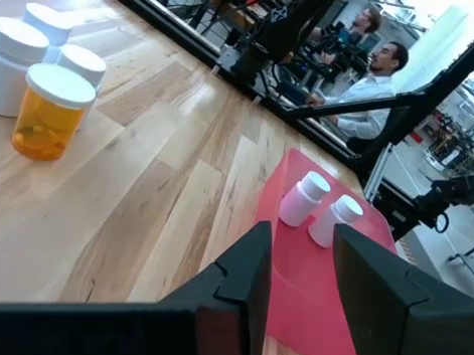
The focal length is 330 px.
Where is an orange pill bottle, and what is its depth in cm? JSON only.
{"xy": [60, 95], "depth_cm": 23.9}
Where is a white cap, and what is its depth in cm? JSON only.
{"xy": [16, 39], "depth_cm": 24.5}
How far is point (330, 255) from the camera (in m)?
0.457
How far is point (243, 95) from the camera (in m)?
0.716
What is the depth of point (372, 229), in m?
0.479
